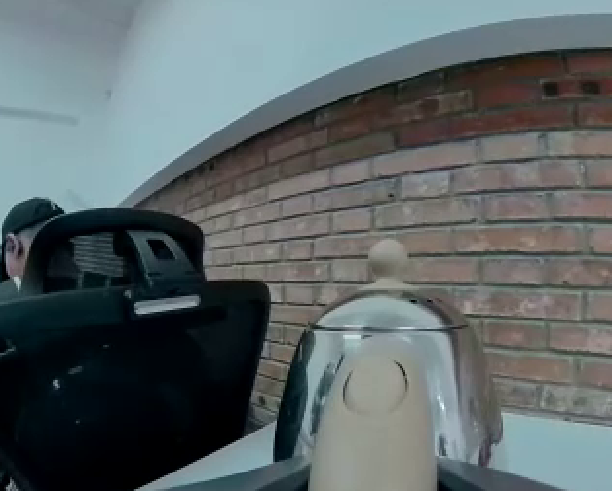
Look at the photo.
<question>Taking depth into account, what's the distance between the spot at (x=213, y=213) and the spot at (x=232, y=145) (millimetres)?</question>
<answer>277 millimetres</answer>
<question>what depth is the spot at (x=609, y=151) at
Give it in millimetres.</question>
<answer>351 millimetres</answer>
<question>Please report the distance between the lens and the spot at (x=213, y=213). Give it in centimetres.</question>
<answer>115.5 centimetres</answer>
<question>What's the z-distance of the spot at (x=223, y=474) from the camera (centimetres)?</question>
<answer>34.5 centimetres</answer>
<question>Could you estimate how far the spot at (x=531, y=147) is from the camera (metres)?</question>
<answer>0.451 metres</answer>
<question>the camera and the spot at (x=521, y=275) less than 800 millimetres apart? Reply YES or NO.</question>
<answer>YES</answer>
